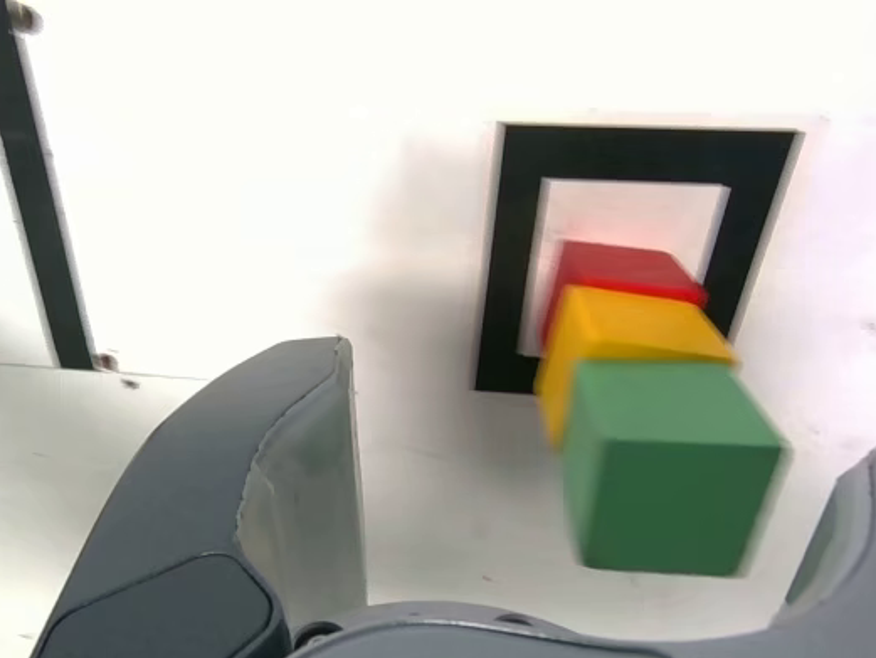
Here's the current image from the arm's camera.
Which way, closer to the camera or farther from it, must the red cube at (611, 268) be carried to arrive at the green cube at (671, 450)?
Closer

width of the green cube at (671, 450) more than 1.1 inches? Reply YES or NO.
YES

Is the red cube at (611, 268) located up or down from the green cube at (671, 450), as seen in the picture?
Up

Take the green cube at (671, 450) as the reference point: in the frame, is the yellow cube at (604, 323) up or down from it?
Up

Right or left? Which way must the red cube at (611, 268) be moved for it to appear horizontally centred in the photo?
Left

